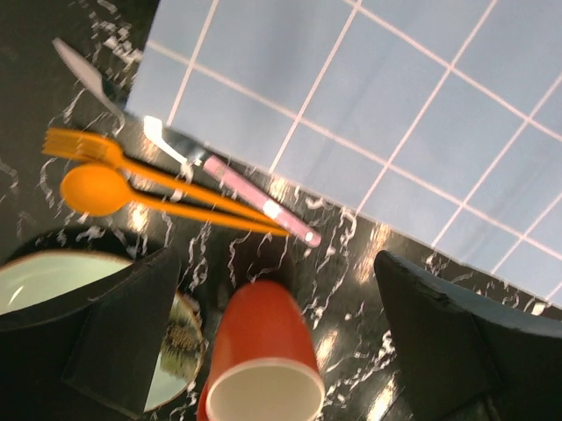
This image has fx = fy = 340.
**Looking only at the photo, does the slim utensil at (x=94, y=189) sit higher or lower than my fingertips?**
higher

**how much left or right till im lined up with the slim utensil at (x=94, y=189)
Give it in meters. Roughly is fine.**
left by 0.14 m

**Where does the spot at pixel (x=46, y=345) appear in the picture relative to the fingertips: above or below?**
below

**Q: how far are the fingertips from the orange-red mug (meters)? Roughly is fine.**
0.18 m

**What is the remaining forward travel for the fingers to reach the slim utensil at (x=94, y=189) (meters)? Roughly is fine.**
0.09 m

